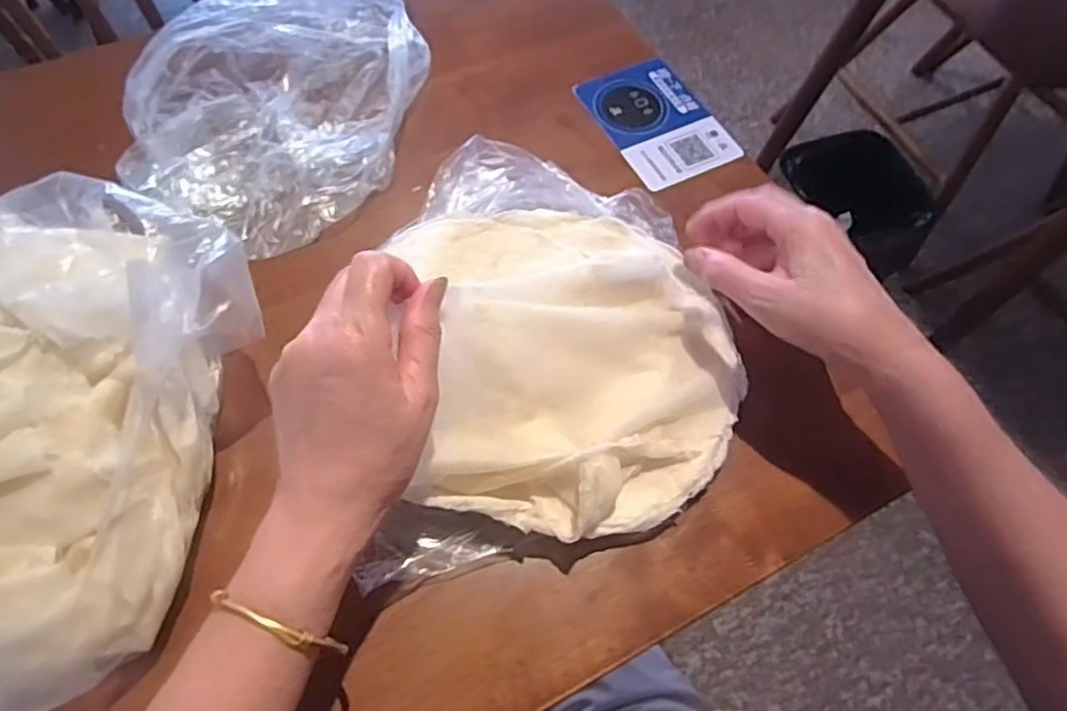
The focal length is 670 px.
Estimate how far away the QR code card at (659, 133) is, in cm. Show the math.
Edges: (574, 89), (743, 154)
Physical size ≈ 14.3 cm
Size in the image = √((743 − 574)² + (154 − 89)²) = 181 px
Depth = focal length × physical size / size in the image = 670 × 14.3 / 181 = 52.9 cm
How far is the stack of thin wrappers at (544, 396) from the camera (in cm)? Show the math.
Edges: (438, 375), (744, 375)
Physical size ≈ 18.0 cm
Size in the image = 744 − 438 = 306 px
Depth = focal length × physical size / size in the image = 670 × 18.0 / 306 = 39.4 cm
